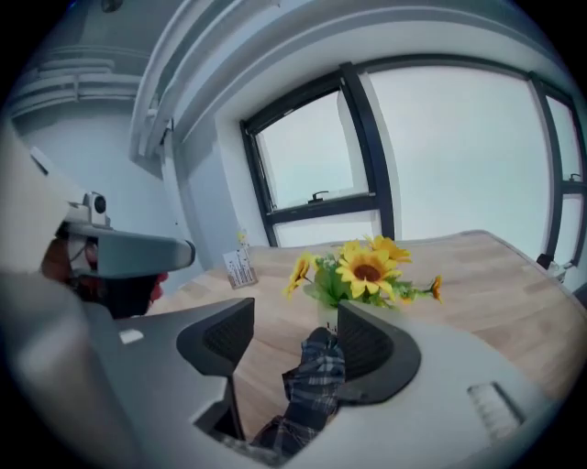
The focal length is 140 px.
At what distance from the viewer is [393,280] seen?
0.145 meters

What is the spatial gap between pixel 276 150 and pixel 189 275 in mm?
1396

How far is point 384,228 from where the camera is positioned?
0.727m

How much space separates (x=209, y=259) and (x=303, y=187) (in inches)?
48.44

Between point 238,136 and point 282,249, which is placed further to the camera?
point 238,136

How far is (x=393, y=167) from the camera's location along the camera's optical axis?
673mm

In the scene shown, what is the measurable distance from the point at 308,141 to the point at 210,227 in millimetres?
1108

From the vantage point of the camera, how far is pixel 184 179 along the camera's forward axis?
1.210 meters

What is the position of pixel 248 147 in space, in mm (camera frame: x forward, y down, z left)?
(1022, -707, 392)

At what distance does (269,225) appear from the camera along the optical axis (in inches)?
46.07

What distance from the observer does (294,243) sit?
46.08 inches

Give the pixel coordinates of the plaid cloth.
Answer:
(316, 370)

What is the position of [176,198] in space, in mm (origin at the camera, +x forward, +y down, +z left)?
(1037, -307, 1098)

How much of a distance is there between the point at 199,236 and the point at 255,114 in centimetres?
129.8

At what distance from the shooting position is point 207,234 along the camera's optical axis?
4.065 feet

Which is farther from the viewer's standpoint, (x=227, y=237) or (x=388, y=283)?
(x=227, y=237)

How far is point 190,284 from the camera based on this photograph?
57.5cm

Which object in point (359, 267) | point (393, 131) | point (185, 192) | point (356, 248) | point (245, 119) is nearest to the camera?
point (359, 267)
